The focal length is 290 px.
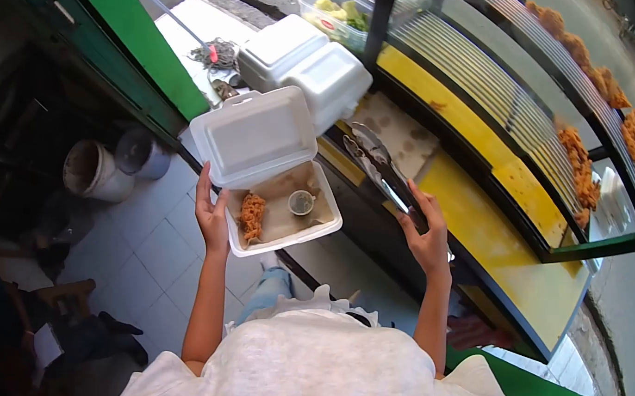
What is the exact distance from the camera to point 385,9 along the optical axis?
40.9 cm

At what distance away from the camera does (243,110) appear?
0.434m

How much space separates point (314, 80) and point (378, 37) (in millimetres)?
155

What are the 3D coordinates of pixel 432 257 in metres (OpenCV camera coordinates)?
(0.173, 0.089, 0.399)

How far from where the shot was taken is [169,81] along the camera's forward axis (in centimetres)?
104.7

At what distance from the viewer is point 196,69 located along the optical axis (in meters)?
1.579

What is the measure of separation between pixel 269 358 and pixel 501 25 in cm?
51.8

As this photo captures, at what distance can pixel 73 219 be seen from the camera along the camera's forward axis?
45.94 inches

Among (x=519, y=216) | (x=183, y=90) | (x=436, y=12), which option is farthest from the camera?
(x=183, y=90)

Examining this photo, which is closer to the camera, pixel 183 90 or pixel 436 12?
pixel 436 12

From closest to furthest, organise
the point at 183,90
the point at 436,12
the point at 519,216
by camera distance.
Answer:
the point at 519,216 → the point at 436,12 → the point at 183,90

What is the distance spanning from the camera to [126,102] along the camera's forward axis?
90.9 cm

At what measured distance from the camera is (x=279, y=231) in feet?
1.634

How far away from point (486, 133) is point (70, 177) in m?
1.791

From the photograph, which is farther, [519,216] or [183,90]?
[183,90]

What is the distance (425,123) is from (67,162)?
163.9 cm

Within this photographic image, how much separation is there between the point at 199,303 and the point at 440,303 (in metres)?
0.381

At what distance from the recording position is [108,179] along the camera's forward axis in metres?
1.146

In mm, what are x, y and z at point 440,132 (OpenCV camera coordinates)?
(272, -140, 576)

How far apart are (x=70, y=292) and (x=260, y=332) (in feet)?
5.887

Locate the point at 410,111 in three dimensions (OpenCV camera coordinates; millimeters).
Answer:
(214, -192, 600)

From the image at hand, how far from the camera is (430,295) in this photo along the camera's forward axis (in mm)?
409
